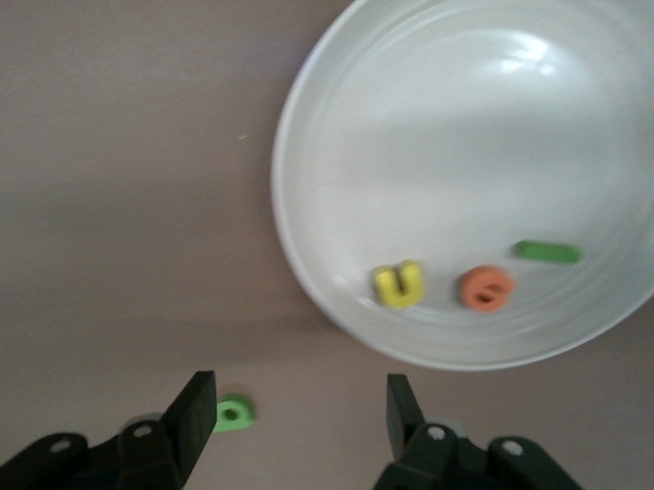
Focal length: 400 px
Q: Tell me the distance from the viewpoint to pixel <78, 372>. No need to be exact.
A: 27 cm
Q: More than 8.6 cm between the camera and pixel <136, 110>? Answer yes or no.
A: Yes
Q: Distance of pixel <144, 47> from the lens? No need to be exact.
A: 19 cm
Q: nearer the camera? pixel <85, 387> or pixel <182, 420>
A: Pixel <182, 420>
